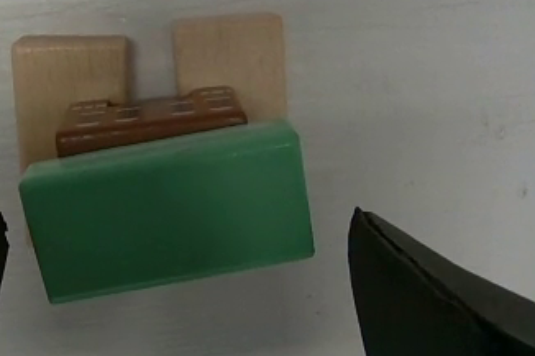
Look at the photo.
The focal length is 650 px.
**With fingers that open to 1 cm, is the green rectangular block at (201, 204) too wide for the gripper to close around it? Yes or no?**
yes

**The pale block at (233, 51) doesn't move. Which direction in the frame, up or down, does the green rectangular block at (201, 204) have to travel to reach it?**
up

